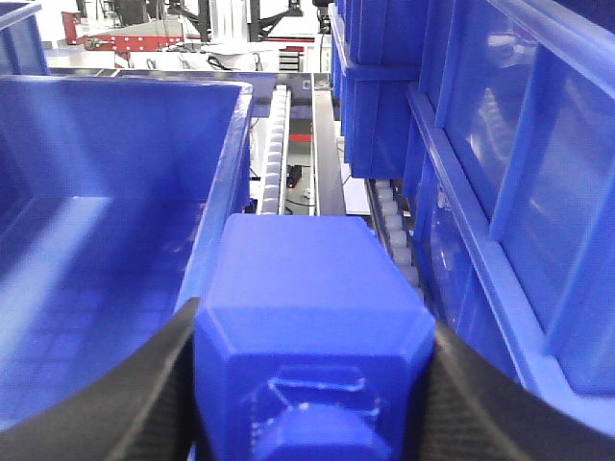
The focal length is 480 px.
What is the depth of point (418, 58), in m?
0.616
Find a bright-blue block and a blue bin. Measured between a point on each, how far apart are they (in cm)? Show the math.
Bright-blue block: pixel (312, 327), depth: about 8.4 cm
Blue bin: pixel (113, 213), depth: about 64.0 cm
Offset across the image: about 26.0 cm
Depth offset = 64.0 - 8.4 = 55.6 cm
Distance = sqrt(offset across the image^2 + depth offset^2) = sqrt(26.0^2 + 55.6^2) = 61.4 cm
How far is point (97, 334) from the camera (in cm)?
47.0
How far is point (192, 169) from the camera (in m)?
0.648
